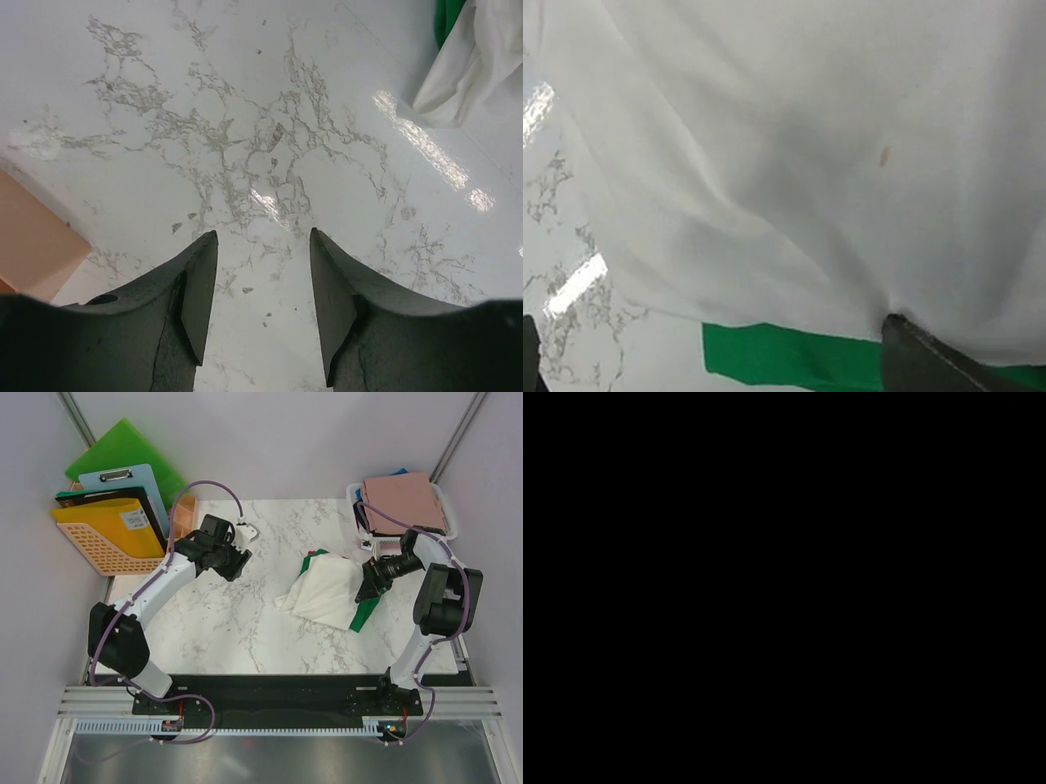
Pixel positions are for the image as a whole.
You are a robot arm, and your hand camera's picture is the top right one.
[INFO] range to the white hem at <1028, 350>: 0.14m
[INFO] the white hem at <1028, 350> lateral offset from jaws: 0.07m right
